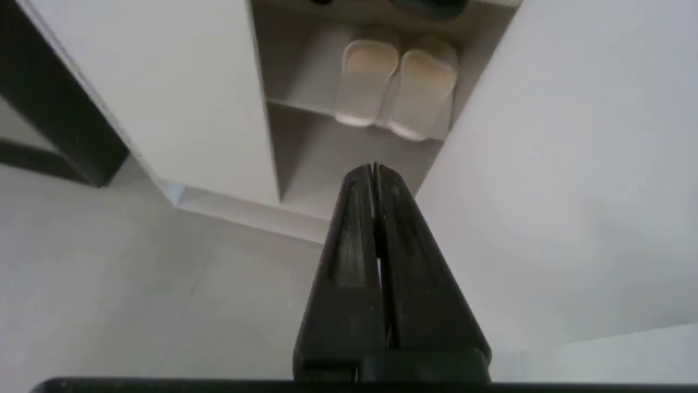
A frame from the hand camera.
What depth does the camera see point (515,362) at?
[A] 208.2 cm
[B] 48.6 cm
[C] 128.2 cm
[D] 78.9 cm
[D]
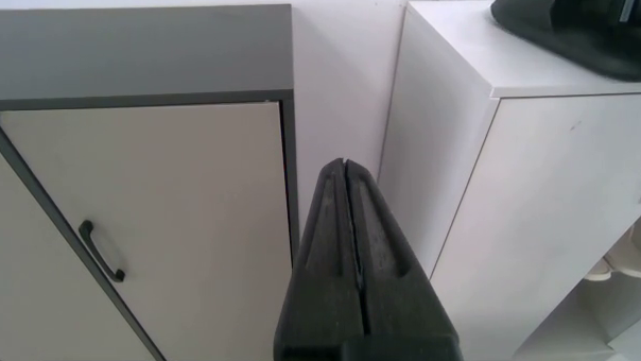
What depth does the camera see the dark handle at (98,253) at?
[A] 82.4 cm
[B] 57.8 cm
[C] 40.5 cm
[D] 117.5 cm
[C]
